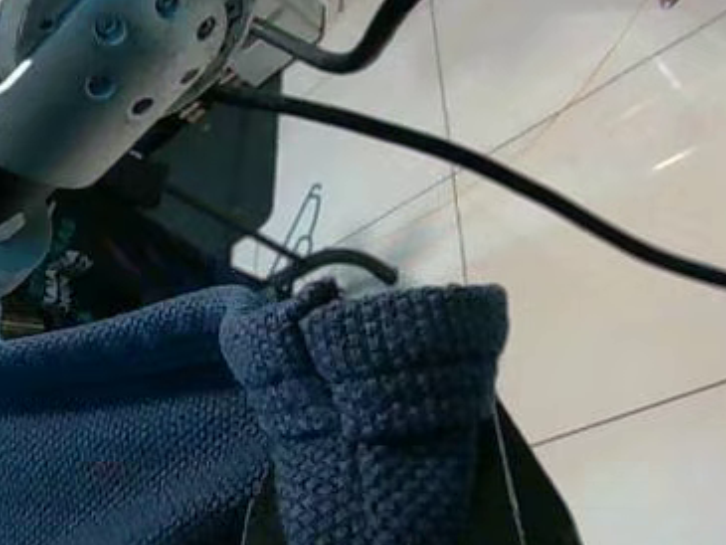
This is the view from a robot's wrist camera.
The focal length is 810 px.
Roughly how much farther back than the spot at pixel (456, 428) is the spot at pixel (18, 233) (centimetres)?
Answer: 13.9
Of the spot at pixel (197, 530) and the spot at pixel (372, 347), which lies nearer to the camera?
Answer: spot at pixel (372, 347)
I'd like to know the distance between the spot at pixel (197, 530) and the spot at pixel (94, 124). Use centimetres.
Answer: 10.9
